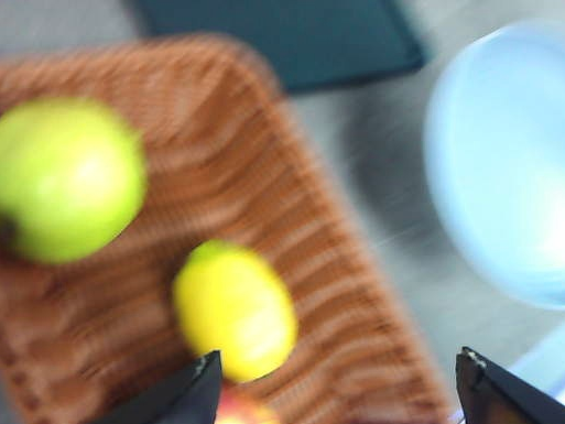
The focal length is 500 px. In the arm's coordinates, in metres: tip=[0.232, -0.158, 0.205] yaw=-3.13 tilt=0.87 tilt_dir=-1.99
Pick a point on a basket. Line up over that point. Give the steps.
Basket: at (82, 335)
Where the gripper would land: (223, 417)
Offset right in the picture ~ -0.066 m
Offset up in the picture ~ 0.046 m
Picture right, in the arm's axes = (cos(yaw), sin(yaw)) = (cos(-3.13), sin(-3.13)) = (-1.000, -0.012)
Picture up, in the arm's axes = (-sin(yaw), cos(yaw)) = (0.012, -1.000)
Move = offset right * picture right + offset up * picture up = -0.066 * (-1.000, -0.012) + 0.046 * (0.012, -1.000) = (0.067, -0.045) m
Goal = tip + move = (0.232, -0.158) + (0.067, -0.045) = (0.299, -0.203) m
Distance to move = sqrt(0.067**2 + (-0.045)**2) = 0.081 m
Lined up already (within 0.02 m)? 0.081 >= 0.02, so no
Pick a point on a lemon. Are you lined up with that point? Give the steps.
Lemon: at (234, 303)
Where the gripper would land: (223, 417)
Offset right in the picture ~ 0.002 m
Offset up in the picture ~ 0.058 m
Picture right, in the arm's axes = (cos(yaw), sin(yaw)) = (cos(-3.13), sin(-3.13)) = (-1.000, -0.012)
Picture up, in the arm's axes = (-sin(yaw), cos(yaw)) = (0.012, -1.000)
Move = offset right * picture right + offset up * picture up = 0.002 * (-1.000, -0.012) + 0.058 * (0.012, -1.000) = (-0.001, -0.058) m
Goal = tip + move = (0.232, -0.158) + (-0.001, -0.058) = (0.231, -0.216) m
Distance to move = sqrt((-0.001)**2 + (-0.058)**2) = 0.058 m
Lined up (within 0.02 m)? 0.058 >= 0.02, so no
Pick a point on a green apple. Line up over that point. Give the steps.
Green apple: at (64, 165)
Where the gripper would land: (223, 417)
Offset right in the picture ~ -0.086 m
Offset up in the picture ~ 0.105 m
Picture right, in the arm's axes = (cos(yaw), sin(yaw)) = (cos(-3.13), sin(-3.13)) = (-1.000, -0.012)
Picture up, in the arm's axes = (-sin(yaw), cos(yaw)) = (0.012, -1.000)
Move = offset right * picture right + offset up * picture up = -0.086 * (-1.000, -0.012) + 0.105 * (0.012, -1.000) = (0.087, -0.104) m
Goal = tip + move = (0.232, -0.158) + (0.087, -0.104) = (0.319, -0.262) m
Distance to move = sqrt(0.087**2 + (-0.104)**2) = 0.136 m
Lined up already (within 0.02 m)? 0.136 >= 0.02, so no
